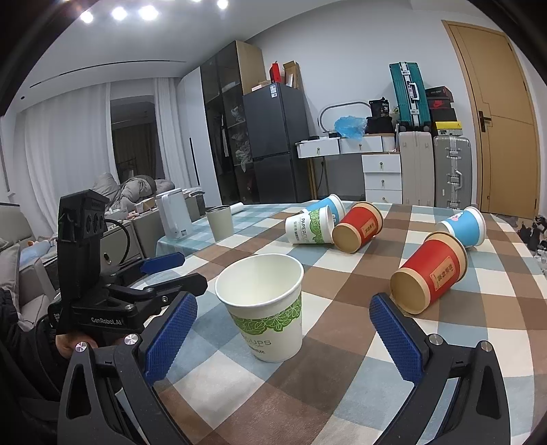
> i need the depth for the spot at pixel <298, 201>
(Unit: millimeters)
2415 mm.
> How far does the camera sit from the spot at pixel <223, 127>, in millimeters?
2853 mm.
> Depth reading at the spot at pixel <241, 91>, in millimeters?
2363 mm.
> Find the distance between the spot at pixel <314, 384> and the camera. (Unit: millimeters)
143 mm.
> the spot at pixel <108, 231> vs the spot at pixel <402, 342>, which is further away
The spot at pixel <108, 231>.
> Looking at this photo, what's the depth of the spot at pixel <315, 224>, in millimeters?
361 mm.
